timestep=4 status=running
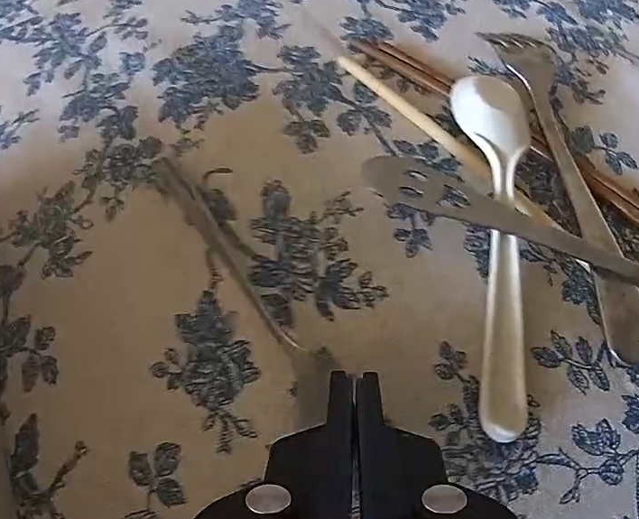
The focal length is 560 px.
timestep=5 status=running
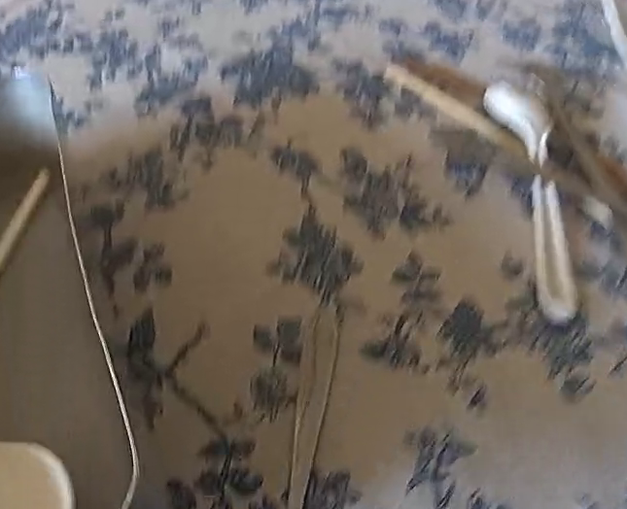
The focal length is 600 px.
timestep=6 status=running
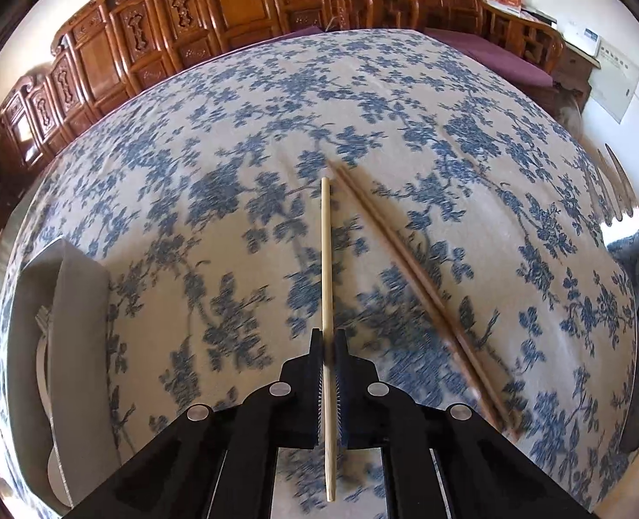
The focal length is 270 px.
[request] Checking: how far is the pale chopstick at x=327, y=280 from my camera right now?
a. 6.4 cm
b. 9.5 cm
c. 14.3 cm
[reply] c.
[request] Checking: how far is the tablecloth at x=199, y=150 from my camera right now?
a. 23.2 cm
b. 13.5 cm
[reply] a.
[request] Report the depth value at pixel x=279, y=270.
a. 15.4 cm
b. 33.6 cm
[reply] a.
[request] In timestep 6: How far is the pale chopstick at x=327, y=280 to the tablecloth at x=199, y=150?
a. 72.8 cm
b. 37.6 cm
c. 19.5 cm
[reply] c.
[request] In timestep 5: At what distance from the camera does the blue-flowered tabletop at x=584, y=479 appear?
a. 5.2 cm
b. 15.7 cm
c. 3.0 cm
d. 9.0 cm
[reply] b.
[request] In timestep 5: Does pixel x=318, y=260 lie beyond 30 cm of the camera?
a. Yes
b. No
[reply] b.
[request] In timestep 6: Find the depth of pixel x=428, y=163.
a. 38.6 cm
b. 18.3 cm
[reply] b.
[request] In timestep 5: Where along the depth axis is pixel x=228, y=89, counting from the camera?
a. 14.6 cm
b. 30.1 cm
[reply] b.
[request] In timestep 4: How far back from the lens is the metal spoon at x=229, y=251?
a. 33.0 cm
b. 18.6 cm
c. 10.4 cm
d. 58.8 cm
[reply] b.
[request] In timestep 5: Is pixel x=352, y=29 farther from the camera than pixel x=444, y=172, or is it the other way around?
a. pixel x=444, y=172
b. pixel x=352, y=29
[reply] b.
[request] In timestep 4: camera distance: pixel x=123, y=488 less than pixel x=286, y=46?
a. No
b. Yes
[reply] b.
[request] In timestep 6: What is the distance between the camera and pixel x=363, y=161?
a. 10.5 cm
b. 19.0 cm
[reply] b.
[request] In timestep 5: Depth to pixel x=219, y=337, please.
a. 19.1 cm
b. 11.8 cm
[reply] a.
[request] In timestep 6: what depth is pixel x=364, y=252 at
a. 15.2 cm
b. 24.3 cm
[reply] a.
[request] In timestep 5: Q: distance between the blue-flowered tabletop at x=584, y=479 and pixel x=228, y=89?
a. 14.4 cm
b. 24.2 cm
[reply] b.
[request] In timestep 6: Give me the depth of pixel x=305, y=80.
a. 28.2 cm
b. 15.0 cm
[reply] a.
